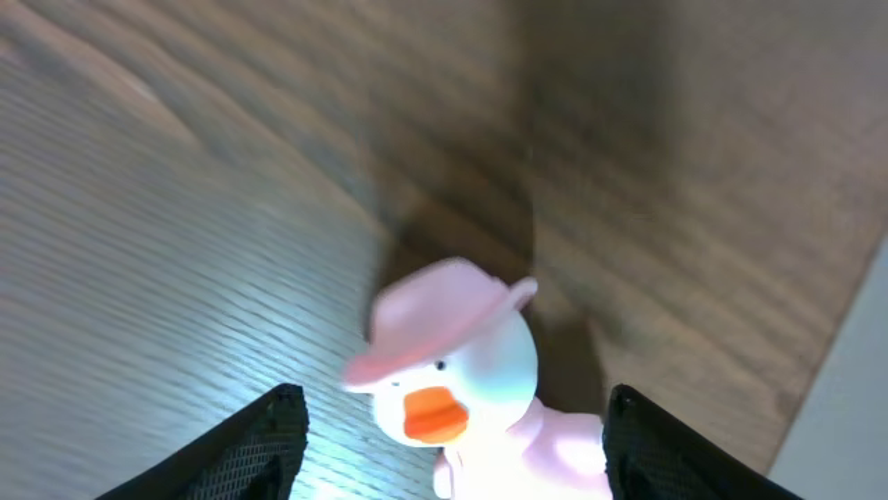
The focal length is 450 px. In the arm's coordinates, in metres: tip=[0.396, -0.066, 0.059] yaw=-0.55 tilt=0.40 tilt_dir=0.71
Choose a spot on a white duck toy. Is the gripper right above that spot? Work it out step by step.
White duck toy: pixel (446, 368)
Spot straight below the gripper: (434, 377)
Error right in the picture ~ 0.003 m
Error up in the picture ~ 0.002 m
Picture right, in the arm's axes = (cos(yaw), sin(yaw)) = (cos(-0.55), sin(-0.55)) = (0.853, -0.523)
Picture up, in the arm's axes = (-sin(yaw), cos(yaw)) = (0.523, 0.853)
Move = error right * picture right + error up * picture up = 0.003 * (0.853, -0.523) + 0.002 * (0.523, 0.853) = (0.004, 0.000) m
Target = tip + move = (0.396, -0.066) + (0.004, 0.000) = (0.400, -0.066) m
Distance to move = sqrt(0.004**2 + 0.000**2) = 0.004 m
Lined up (within 0.02 m)? 0.004 < 0.02, so yes
